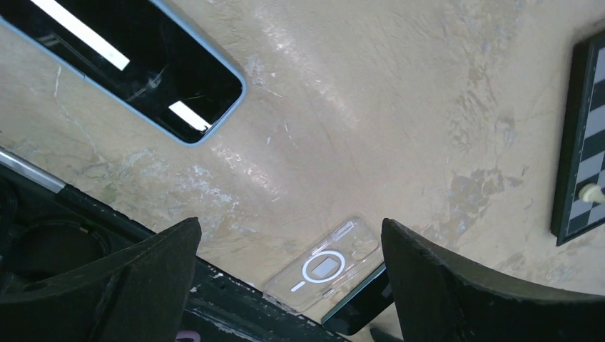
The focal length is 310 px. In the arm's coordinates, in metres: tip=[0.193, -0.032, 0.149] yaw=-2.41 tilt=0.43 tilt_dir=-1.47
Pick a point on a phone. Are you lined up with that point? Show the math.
Phone: pixel (368, 299)
Going straight down, the gripper lands at: (253, 125)
Offset right in the picture ≈ 0.141 m
Offset up in the picture ≈ -0.264 m
Picture right, in the arm's axes = (cos(yaw), sin(yaw)) = (cos(-2.41), sin(-2.41)) = (-0.744, -0.668)
Picture up, in the arm's axes = (-sin(yaw), cos(yaw)) = (0.668, -0.744)
Move = offset right × picture right + offset up × picture up = 0.141 × (-0.744, -0.668) + (-0.264) × (0.668, -0.744) = (-0.281, 0.102) m
Goal = tip + move = (0.193, -0.032) + (-0.281, 0.102) = (-0.088, 0.070) m
Distance to move = √((-0.281)² + 0.102²) = 0.299 m
Lined up (within 0.02 m)? 0.299 ≥ 0.02, so no
